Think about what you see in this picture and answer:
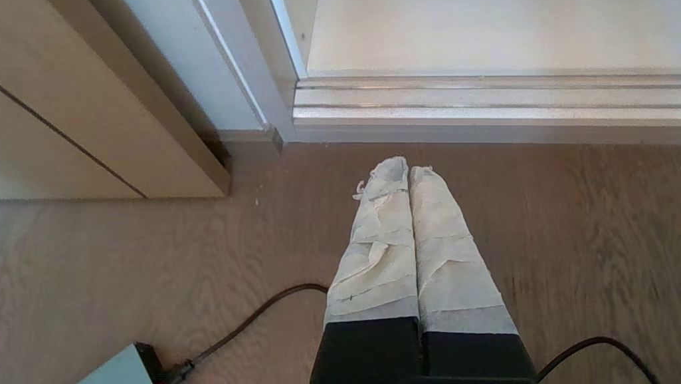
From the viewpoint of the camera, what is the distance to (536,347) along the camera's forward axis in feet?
2.13

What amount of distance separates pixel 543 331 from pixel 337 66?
1.937 ft

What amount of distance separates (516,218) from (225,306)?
0.52 metres

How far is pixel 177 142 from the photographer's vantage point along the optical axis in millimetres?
627

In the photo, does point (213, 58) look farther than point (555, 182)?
No

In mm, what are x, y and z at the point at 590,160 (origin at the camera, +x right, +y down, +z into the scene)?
(460, -57, 771)

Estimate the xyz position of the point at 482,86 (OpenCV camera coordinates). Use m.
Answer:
(0.261, -0.194, 0.785)

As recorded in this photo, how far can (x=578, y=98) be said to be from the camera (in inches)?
29.34

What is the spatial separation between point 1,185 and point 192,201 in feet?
1.08

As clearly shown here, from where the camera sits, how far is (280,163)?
0.85m

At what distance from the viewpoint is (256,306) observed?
28.72 inches

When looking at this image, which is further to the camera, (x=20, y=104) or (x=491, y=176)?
(x=491, y=176)

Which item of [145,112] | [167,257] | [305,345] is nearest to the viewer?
[145,112]

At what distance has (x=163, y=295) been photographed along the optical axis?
2.490ft

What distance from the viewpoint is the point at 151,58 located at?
0.63 metres

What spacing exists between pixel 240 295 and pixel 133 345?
17.3 centimetres

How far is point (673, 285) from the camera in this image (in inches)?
26.03

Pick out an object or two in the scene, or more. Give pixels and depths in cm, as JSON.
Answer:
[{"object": "brown wood floor", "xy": [636, 247], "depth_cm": 69.4}]
